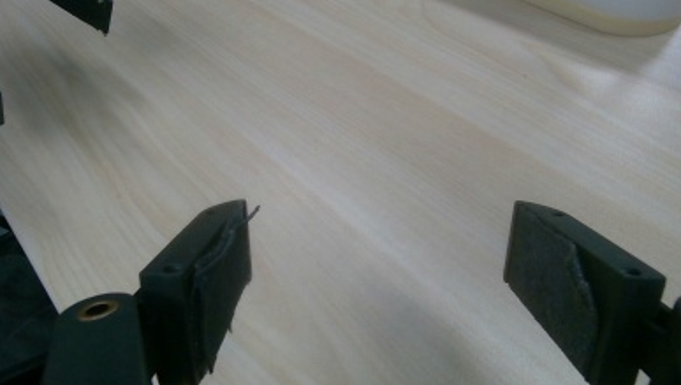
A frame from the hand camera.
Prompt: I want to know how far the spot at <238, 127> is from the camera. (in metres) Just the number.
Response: 0.20

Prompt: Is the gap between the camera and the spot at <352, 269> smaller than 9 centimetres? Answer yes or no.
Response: No.

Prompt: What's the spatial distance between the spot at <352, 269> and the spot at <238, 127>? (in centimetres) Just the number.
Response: 10

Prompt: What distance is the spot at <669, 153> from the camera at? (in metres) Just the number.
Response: 0.17

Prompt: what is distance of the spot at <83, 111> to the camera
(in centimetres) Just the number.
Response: 22

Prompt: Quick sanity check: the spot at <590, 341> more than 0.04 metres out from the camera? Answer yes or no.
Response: Yes.

